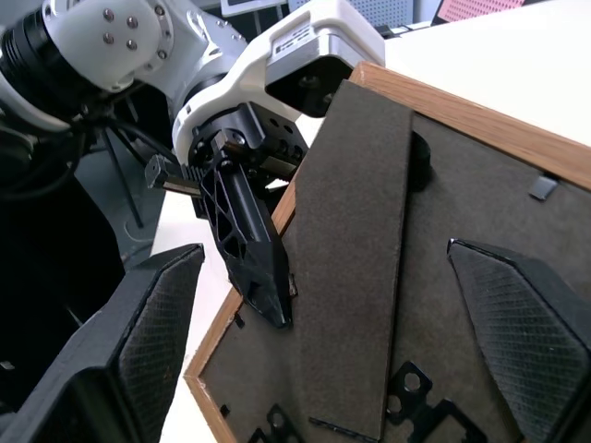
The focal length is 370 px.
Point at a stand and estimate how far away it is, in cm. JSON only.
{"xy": [355, 268], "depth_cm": 11.6}
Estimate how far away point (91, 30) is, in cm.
17.5
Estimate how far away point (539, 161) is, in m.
0.10
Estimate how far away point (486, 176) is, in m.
0.10
